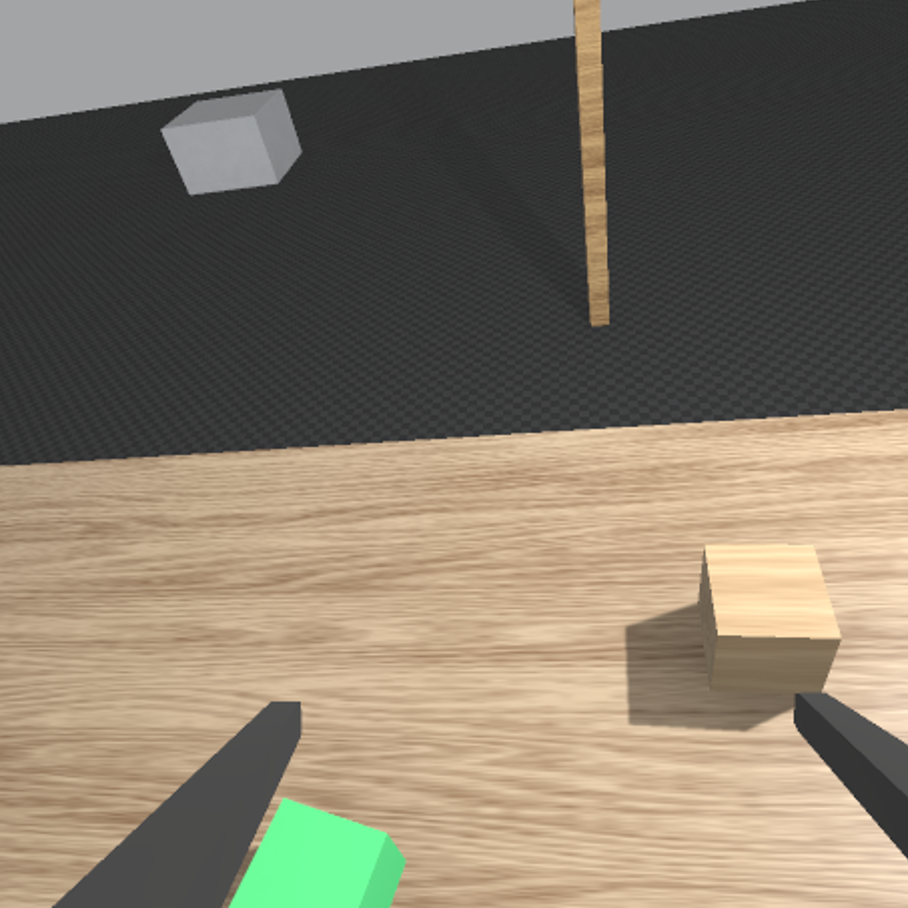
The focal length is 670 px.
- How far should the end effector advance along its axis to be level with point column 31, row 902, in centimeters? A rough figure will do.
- roughly 8 centimeters
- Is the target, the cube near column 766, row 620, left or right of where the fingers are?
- right
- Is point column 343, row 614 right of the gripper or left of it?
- left
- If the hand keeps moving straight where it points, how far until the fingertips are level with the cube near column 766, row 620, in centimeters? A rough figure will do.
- roughly 8 centimeters
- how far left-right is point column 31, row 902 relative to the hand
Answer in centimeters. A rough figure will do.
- left: 14 centimeters
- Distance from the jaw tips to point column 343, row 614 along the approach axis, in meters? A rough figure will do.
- roughly 0.15 meters
